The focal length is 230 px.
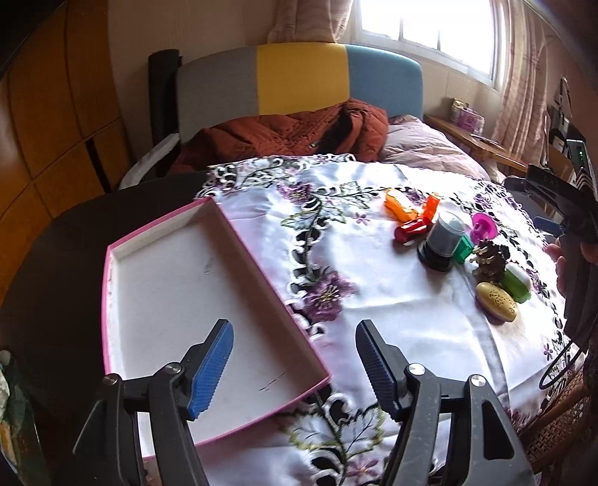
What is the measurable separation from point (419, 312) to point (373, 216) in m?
0.167

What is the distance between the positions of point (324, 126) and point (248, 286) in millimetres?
622

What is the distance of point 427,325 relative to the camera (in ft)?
0.678

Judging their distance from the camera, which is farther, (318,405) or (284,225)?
(284,225)

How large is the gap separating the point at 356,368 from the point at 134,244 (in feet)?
1.113

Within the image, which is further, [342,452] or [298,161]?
[298,161]

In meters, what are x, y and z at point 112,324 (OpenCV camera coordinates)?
(-0.211, 0.074, 0.198)

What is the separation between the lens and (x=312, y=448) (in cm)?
13.8

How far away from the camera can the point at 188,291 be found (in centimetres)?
24.3

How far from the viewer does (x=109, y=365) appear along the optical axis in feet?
0.507

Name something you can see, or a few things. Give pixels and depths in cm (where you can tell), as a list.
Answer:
- pink-rimmed white tray [179,299]: 23.7 cm
- grey cylinder [444,235]: 23.6 cm
- brown jacket [283,135]: 67.8 cm
- sofa [299,78]: 71.4 cm
- embroidered white cloth [392,318]: 21.5 cm
- dark round table [67,261]

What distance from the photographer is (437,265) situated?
25.7cm

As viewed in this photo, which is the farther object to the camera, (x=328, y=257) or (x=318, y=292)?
(x=328, y=257)

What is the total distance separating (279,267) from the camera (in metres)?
0.268

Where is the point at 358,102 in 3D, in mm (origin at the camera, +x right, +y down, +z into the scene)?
(230, -566, 658)

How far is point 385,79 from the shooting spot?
701 mm

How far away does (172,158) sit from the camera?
879 mm

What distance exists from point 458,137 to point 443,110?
1.431 ft
